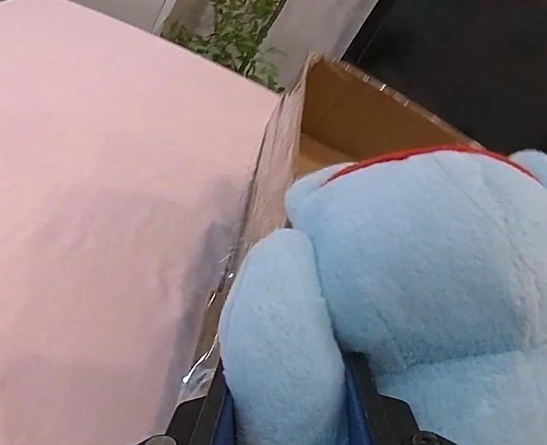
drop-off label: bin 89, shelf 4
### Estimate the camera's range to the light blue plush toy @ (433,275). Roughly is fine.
Somewhere near 10 cm.

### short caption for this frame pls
Gripper with plush toy at open box

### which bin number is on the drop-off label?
The label says bin 89.

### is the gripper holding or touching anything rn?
Yes, its fingers are around part of a light blue plush toy.

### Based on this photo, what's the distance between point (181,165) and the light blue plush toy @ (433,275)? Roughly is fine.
That's roughly 32 cm.

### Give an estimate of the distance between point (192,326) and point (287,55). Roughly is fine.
They're about 111 cm apart.

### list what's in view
blue plush toy, cardboard box, pink surface, green plant, gripper fingers

